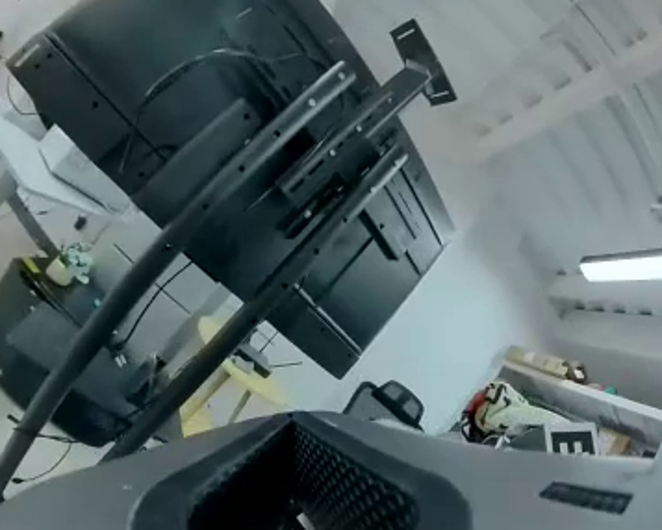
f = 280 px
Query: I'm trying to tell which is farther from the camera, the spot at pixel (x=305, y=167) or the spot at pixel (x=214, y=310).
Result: The spot at pixel (x=214, y=310)
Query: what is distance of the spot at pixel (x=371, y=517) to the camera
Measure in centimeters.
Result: 6.1 cm
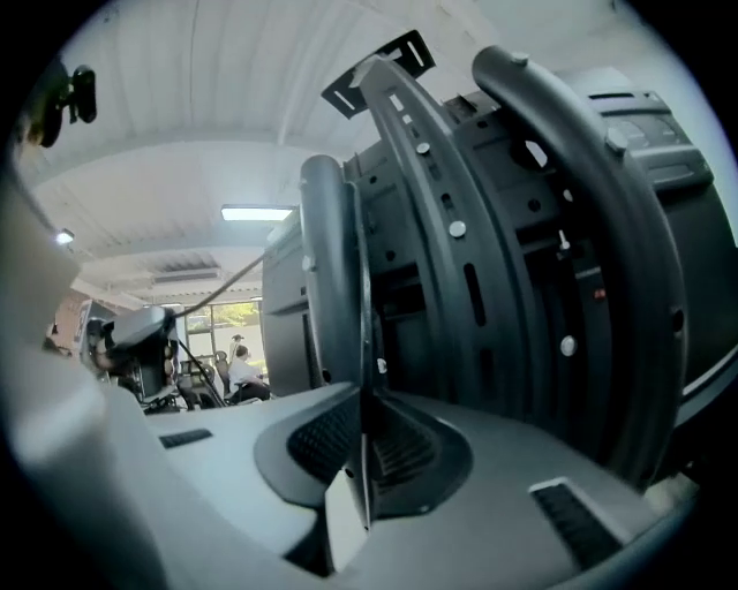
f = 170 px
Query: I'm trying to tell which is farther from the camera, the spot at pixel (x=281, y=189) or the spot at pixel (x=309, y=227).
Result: The spot at pixel (x=281, y=189)
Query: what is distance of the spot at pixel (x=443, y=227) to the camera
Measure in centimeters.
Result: 14.3 cm
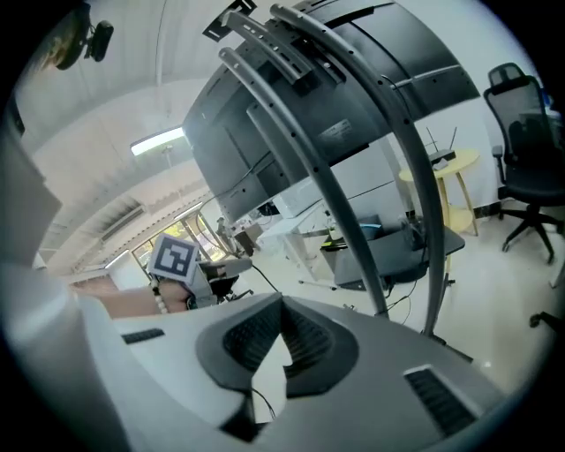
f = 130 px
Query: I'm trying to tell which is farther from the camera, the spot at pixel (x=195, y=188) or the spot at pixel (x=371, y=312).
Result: The spot at pixel (x=195, y=188)
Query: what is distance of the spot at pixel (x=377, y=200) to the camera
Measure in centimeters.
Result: 98.6 cm
